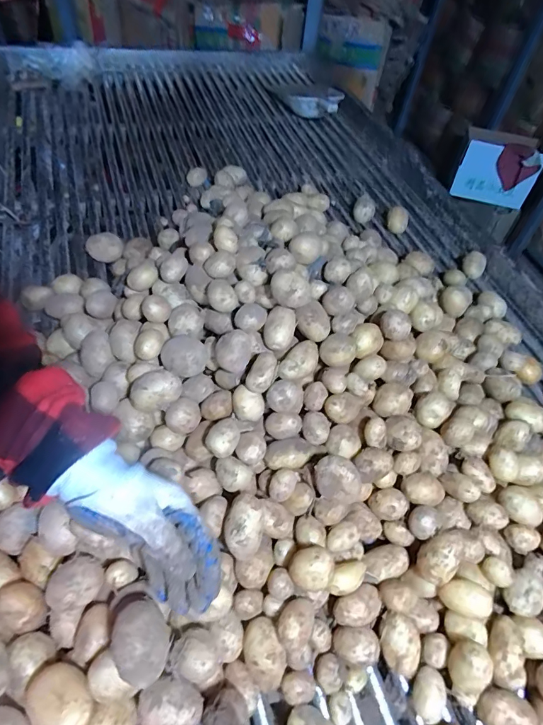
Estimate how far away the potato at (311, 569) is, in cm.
44.2
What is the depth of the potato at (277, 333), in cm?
54.6
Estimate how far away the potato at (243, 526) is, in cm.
45.1
